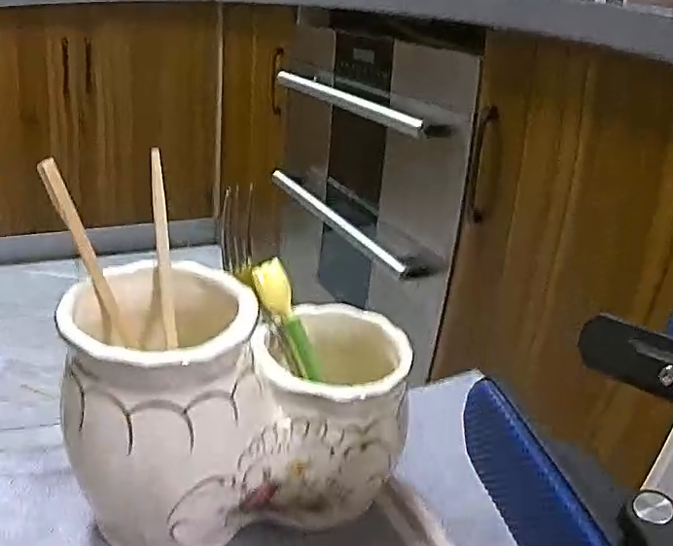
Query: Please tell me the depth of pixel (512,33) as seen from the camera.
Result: 642 mm
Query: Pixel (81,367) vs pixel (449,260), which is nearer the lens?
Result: pixel (81,367)
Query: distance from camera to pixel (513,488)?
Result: 100 mm
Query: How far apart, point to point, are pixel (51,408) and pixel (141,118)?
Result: 855 mm
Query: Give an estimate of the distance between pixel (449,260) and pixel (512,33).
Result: 316 mm
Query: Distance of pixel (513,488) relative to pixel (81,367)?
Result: 179 mm
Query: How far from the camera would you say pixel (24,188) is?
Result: 1467 mm
